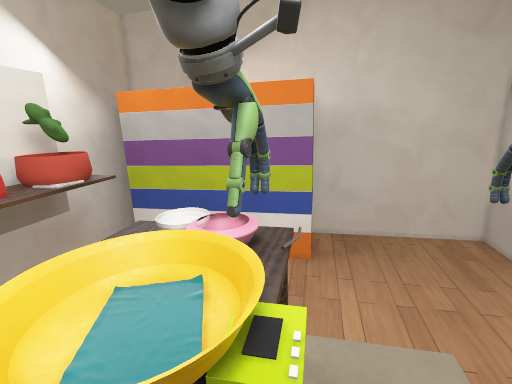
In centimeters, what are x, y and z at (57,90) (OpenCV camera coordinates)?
(-178.5, -91.3, 243.4)

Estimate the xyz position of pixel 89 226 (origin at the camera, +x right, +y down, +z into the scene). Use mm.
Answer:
(-1727, 358, 2807)

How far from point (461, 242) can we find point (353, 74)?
2118 mm

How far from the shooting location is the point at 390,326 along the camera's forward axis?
1.739 meters

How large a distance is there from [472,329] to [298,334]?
5.577 feet

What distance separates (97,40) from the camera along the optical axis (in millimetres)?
2862

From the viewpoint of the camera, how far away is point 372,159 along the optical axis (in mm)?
2949

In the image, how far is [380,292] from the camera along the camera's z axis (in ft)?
6.854

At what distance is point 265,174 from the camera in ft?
1.355

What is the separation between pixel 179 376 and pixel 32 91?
194.1cm

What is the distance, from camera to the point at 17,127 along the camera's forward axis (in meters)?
1.570

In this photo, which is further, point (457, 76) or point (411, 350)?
point (457, 76)

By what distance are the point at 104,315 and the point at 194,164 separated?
198.0 cm

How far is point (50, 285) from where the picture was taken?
0.793 metres

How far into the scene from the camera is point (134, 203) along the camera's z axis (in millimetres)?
2918

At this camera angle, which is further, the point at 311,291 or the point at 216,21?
the point at 311,291

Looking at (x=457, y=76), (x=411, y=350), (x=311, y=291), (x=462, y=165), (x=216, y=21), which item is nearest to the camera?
(x=216, y=21)

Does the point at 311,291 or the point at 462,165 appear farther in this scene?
the point at 462,165

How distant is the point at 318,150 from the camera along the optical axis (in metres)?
3.050

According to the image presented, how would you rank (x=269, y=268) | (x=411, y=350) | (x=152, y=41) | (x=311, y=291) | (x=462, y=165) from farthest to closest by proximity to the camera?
(x=152, y=41) > (x=462, y=165) > (x=311, y=291) > (x=411, y=350) > (x=269, y=268)

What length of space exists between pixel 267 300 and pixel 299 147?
1.746m

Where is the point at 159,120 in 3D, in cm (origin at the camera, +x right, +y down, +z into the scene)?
(-93.7, -69.4, 262.8)

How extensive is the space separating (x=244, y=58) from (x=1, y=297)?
2937 millimetres
